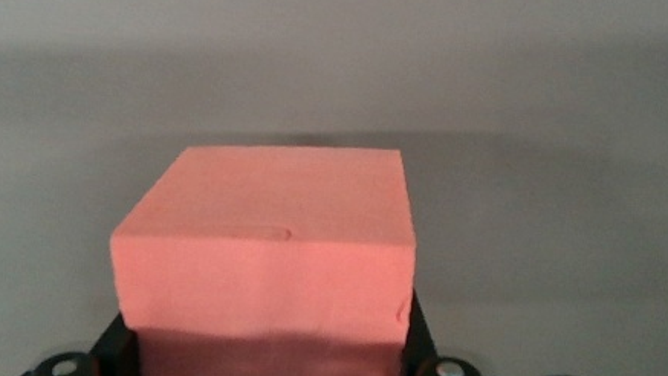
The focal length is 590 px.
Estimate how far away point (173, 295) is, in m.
0.12
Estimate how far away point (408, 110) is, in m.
0.23
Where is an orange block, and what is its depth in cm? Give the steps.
Location: (263, 260)
Edges: (119, 307), (408, 307)
Span in pixels = 408 - 119 = 289 px
Real span ≈ 5.9 cm
Distance = focal length * real span / span in pixels = 590 * 5.9 / 289 = 12.0 cm
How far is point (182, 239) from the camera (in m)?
0.12
